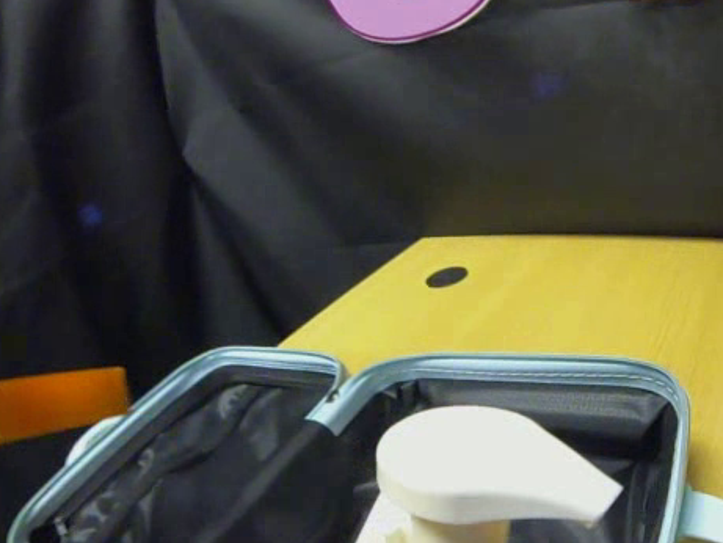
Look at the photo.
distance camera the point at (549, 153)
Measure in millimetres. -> Close to 566 mm.
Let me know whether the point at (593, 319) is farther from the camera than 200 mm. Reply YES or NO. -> YES
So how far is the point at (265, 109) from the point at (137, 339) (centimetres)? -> I'd say 49.5 cm.
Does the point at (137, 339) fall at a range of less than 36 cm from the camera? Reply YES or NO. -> NO
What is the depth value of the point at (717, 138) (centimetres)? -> Maybe 43.1 cm.
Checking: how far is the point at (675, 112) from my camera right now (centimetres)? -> I'd say 44.5 cm.
